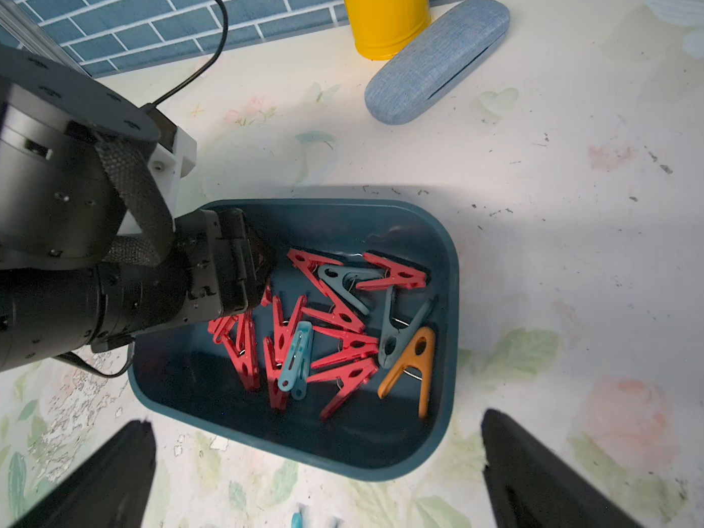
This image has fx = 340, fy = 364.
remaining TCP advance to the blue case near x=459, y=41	315 mm
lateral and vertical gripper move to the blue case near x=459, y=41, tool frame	145 mm to the right, 98 mm up
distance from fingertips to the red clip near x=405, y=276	205 mm
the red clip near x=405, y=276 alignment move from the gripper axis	80 mm to the right, 67 mm down
